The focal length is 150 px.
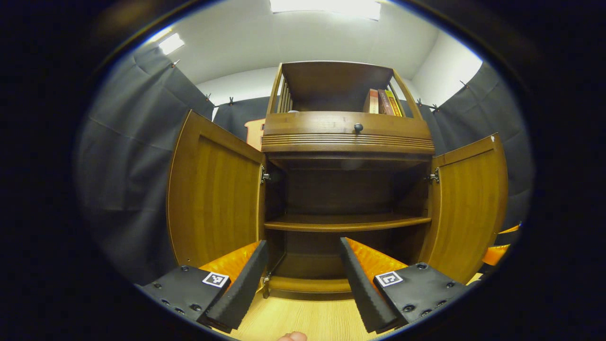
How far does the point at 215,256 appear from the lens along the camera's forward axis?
192mm

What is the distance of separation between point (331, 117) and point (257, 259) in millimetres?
449

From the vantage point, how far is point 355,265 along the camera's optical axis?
8.8 cm

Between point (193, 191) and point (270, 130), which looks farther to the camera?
point (270, 130)

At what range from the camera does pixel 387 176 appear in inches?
26.53

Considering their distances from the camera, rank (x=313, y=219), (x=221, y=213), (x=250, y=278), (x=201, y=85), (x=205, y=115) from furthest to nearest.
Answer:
1. (x=201, y=85)
2. (x=205, y=115)
3. (x=313, y=219)
4. (x=221, y=213)
5. (x=250, y=278)

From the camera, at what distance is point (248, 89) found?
172.3cm

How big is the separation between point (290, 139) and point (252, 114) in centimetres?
82.6

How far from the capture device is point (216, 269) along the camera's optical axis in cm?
7.4

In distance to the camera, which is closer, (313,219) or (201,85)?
(313,219)

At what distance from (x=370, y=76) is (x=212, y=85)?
7.986 ft

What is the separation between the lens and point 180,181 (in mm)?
149

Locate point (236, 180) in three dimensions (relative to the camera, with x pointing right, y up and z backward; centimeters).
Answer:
(-13.1, -1.6, -27.9)

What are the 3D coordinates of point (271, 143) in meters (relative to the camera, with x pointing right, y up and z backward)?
(-0.090, 0.097, -0.429)

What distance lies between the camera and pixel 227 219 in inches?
9.60

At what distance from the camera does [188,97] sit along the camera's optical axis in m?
0.72

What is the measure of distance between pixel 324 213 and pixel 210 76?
2940 millimetres

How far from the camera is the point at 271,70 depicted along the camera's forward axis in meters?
1.72

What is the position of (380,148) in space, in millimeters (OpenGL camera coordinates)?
(225, 81, -388)

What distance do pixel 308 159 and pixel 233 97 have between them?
123.7cm

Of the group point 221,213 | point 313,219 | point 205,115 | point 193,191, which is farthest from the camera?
point 205,115

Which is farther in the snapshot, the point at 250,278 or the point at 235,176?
the point at 235,176

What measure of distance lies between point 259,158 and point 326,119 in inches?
9.51
